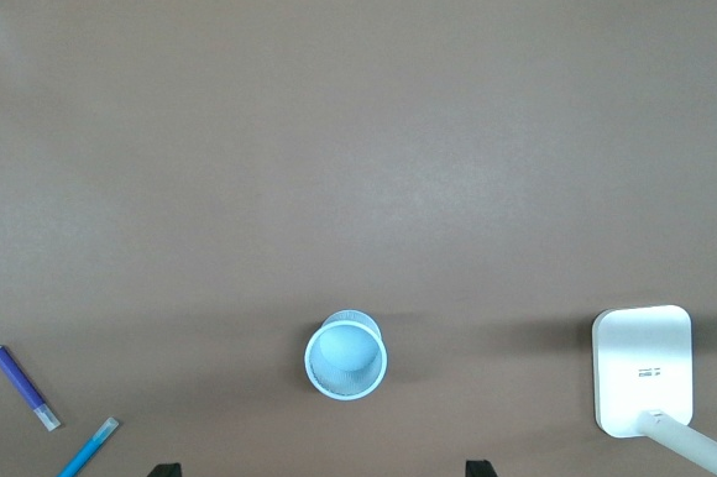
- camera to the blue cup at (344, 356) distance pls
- 60.3 cm
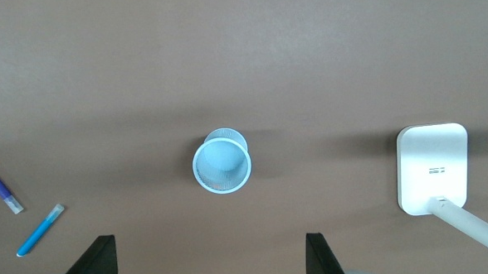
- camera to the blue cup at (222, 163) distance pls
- 57.5 cm
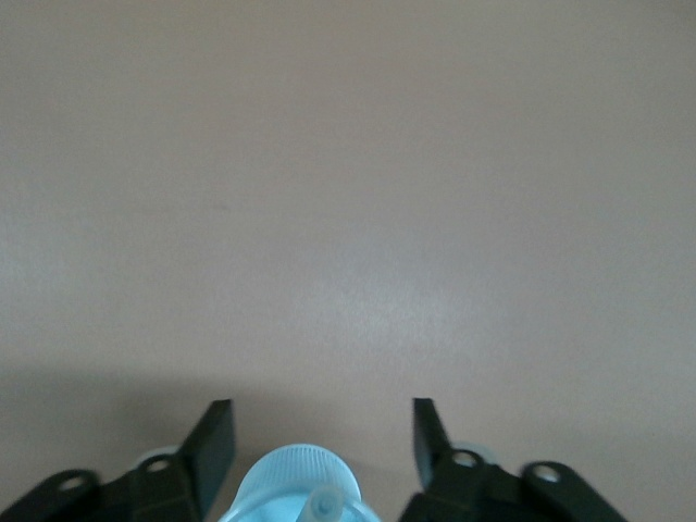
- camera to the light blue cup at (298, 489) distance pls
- 20.8 cm
